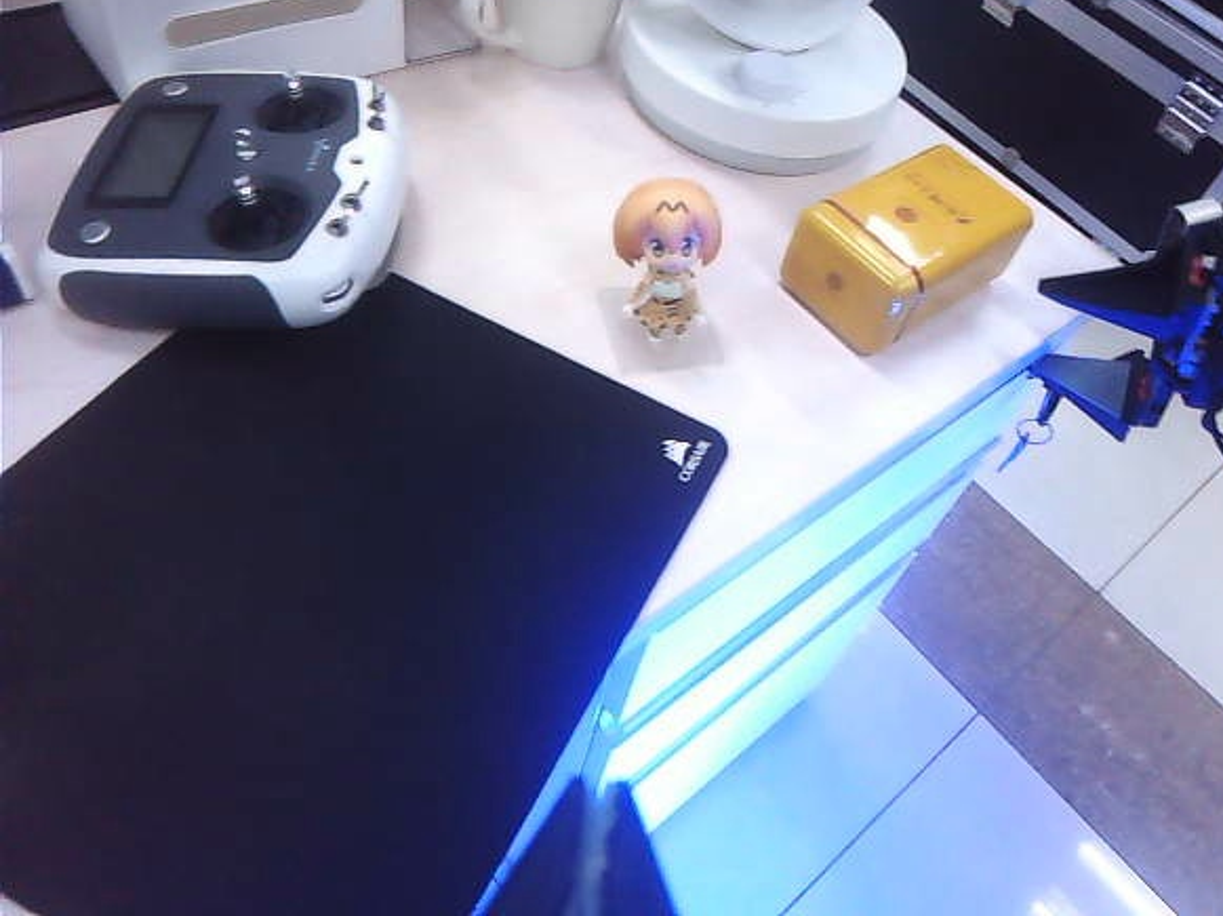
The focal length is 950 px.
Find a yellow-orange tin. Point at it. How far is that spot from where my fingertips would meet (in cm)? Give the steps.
Where the fingertips would meet: at (598, 796), depth ≈ 9.5 cm
Yellow-orange tin: at (895, 247), depth ≈ 54.1 cm
Forward = object depth − fingertip depth = 54.1 − 9.5 = 44.6 cm
Right of the fingertips ≈ 12.4 cm
Down from the fingertips ≈ -13.2 cm
Straight-line distance = √(forward² + right² + down²) = √(44.6² + 12.4² + (-13.2)²) = 48.1 cm
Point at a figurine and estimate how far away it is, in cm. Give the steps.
Location: (666, 226)
Edges: (667, 180), (667, 335)
Span in the image = 335 − 180 = 155 px
Actual span ≈ 8.3 cm
Distance from the camera = focal length × actual span / span in the image = 950 × 8.3 / 155 = 50.9 cm
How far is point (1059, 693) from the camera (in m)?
1.299
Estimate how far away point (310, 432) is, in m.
0.457
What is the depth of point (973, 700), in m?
1.268
